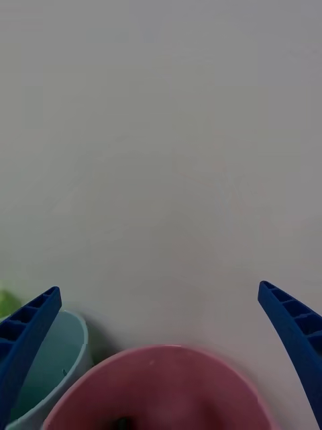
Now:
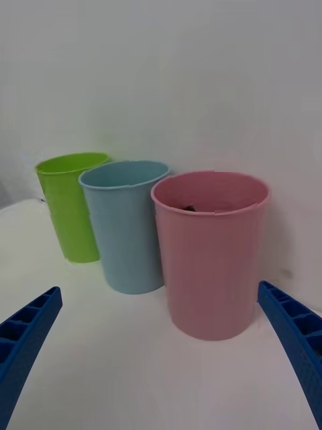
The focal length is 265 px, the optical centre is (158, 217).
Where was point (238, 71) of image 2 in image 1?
[175, 191]
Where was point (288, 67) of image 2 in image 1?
[261, 189]
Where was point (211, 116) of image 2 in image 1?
[143, 254]
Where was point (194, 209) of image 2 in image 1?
[137, 414]
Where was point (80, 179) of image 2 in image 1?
out of view
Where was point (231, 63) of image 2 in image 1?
[160, 178]
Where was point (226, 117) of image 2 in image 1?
[167, 257]
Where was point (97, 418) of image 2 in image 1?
out of view
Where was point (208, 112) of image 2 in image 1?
[138, 248]
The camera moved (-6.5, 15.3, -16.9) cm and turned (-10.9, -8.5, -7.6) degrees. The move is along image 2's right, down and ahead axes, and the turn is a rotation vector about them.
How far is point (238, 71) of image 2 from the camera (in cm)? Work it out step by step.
In image 1: (175, 191)
Lens distortion: small
With the camera's turn undone = (175, 191) rotated by (10.9, 8.5, 7.6) degrees = (224, 143)
Shift in y = 143 - 71 = 72 px
Pixels from centre = 143 - 217 = -74 px
Depth = (focal length · move down - pixels from centre · move ahead) / shift = (265 · 15.3 - (-74) · (-16.9)) / 72 = (4054.5 - 1250.6) / 72 = 2803.9 / 72 = 38.9 cm
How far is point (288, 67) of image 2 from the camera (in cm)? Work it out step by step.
In image 1: (261, 189)
Lens distortion: small
With the camera's turn undone = (261, 189) rotated by (10.9, 8.5, 7.6) degrees = (321, 151)
Shift in y = 151 - 67 = 84 px
Pixels from centre = 151 - 217 = -66 px
Depth = (focal length · move down - pixels from centre · move ahead) / shift = (265 · 15.3 - (-66) · (-16.9)) / 84 = (4054.5 - 1115.4) / 84 = 2939.1 / 84 = 35.0 cm
